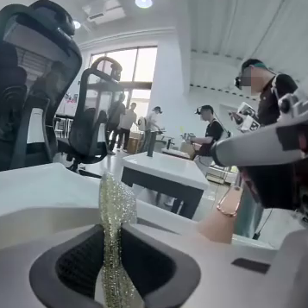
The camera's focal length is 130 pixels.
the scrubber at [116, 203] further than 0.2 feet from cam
Yep.
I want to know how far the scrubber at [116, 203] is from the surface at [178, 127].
~15.1 feet.
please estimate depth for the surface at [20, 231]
~0.3 feet.
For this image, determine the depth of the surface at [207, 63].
~12.7 feet.
